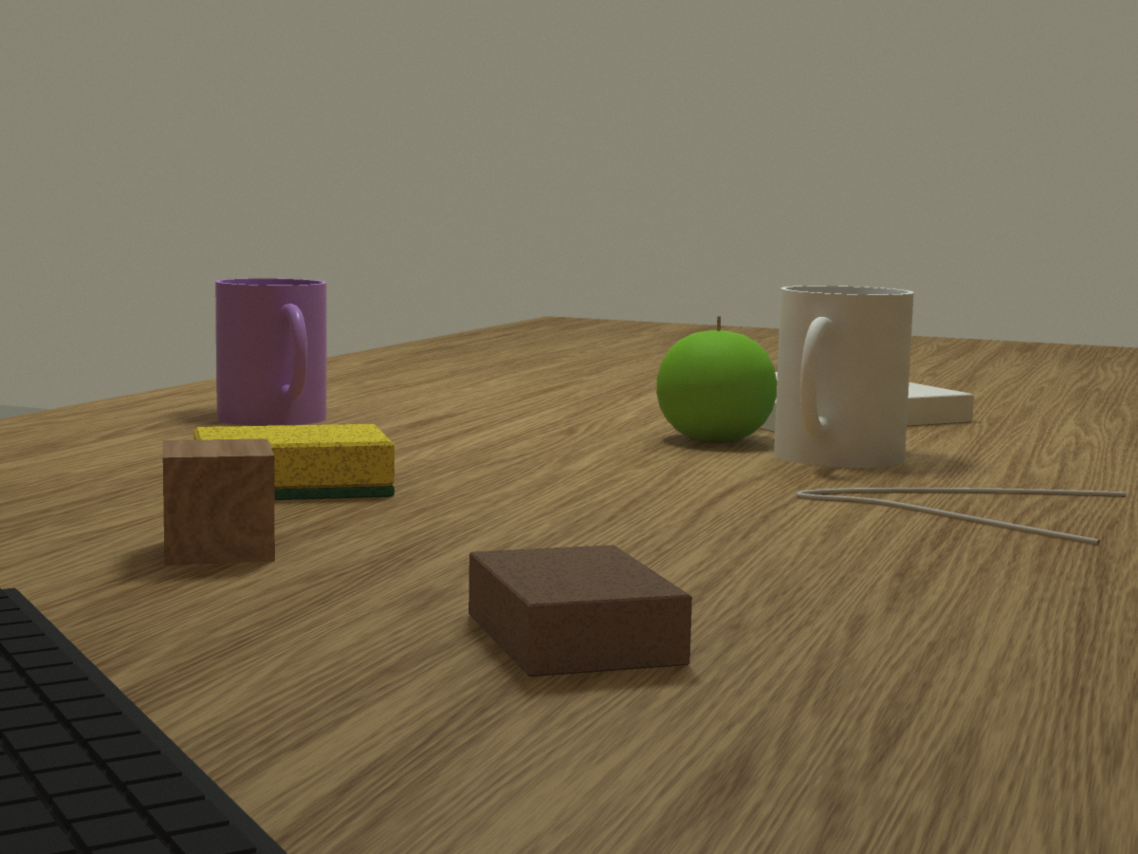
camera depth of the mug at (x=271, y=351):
1152 millimetres.
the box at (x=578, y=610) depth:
590 millimetres.
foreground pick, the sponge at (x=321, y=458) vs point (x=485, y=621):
Point (x=485, y=621).
